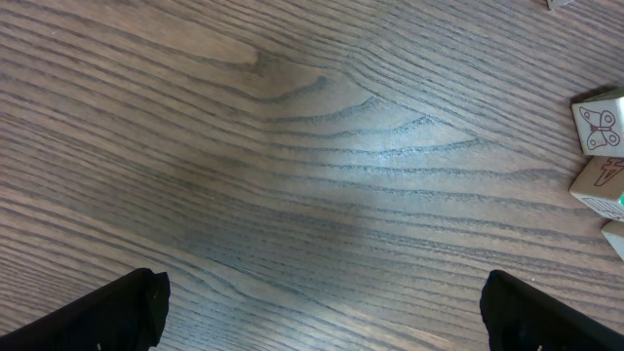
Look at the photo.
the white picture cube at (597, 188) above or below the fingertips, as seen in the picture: above
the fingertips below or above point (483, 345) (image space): above
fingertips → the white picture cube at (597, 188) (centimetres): 17.0
